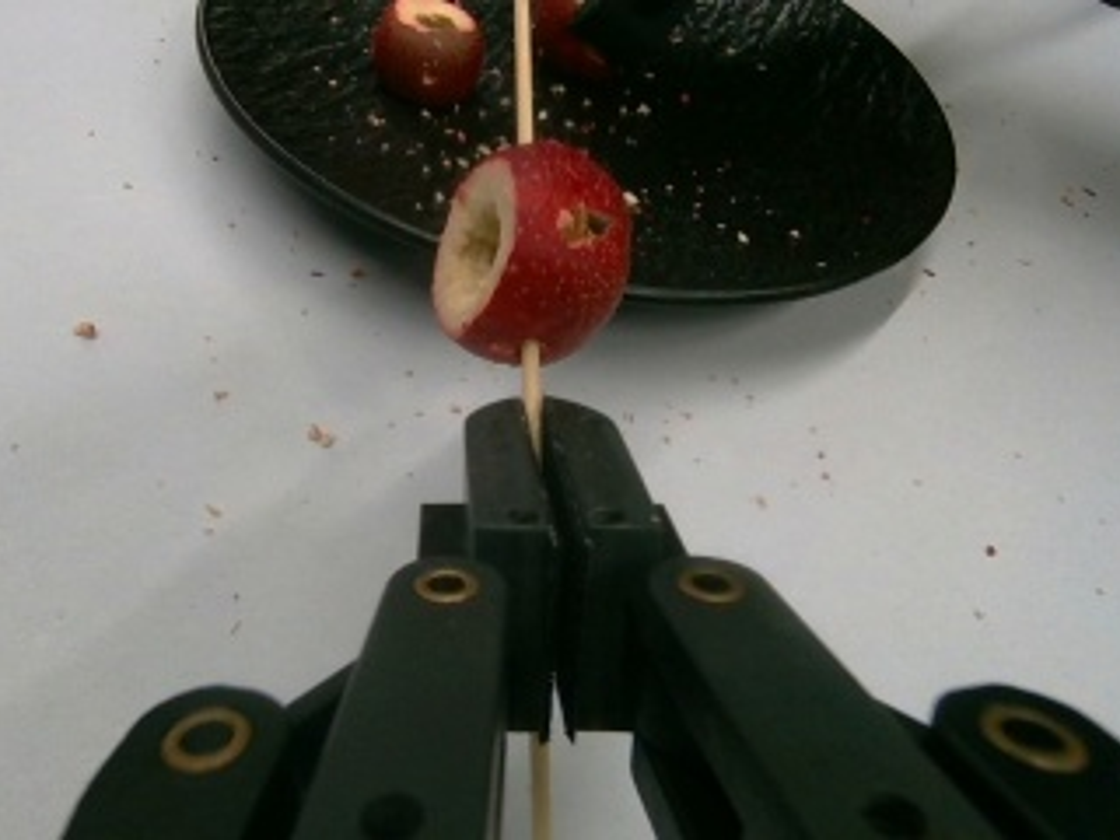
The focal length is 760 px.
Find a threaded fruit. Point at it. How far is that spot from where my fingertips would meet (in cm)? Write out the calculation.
Where the fingertips would meet: at (520, 470), depth ≈ 11.4 cm
Threaded fruit: at (530, 253), depth ≈ 8.4 cm
Ahead = object depth − fingertip depth = 8.4 − 11.4 = -3.0 cm
Right of the fingertips ≈ -0.1 cm
Down from the fingertips ≈ -2.6 cm
Straight-line distance = √(ahead² + right² + down²) = √((-3.0)² + (-0.1)² + (-2.6)²) = 4.0 cm
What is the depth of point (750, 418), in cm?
16.6
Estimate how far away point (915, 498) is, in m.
0.159
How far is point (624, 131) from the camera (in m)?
0.212
